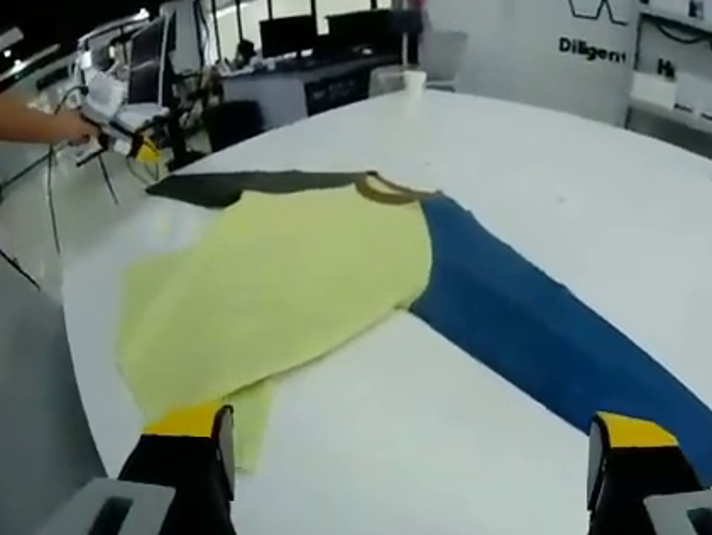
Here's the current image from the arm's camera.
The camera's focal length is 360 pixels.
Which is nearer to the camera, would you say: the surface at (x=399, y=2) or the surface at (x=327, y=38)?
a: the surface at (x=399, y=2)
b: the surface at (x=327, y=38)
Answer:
a: the surface at (x=399, y=2)
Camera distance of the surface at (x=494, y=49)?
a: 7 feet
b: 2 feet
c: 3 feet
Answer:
a: 7 feet
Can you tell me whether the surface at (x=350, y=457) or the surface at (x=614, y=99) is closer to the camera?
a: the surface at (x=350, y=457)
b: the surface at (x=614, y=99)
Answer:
a: the surface at (x=350, y=457)
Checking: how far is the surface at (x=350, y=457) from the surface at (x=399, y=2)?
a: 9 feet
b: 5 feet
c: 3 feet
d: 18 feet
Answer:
a: 9 feet
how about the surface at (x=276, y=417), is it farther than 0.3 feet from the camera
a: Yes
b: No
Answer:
a: Yes
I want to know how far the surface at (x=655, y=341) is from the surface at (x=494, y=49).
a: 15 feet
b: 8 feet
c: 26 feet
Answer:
b: 8 feet
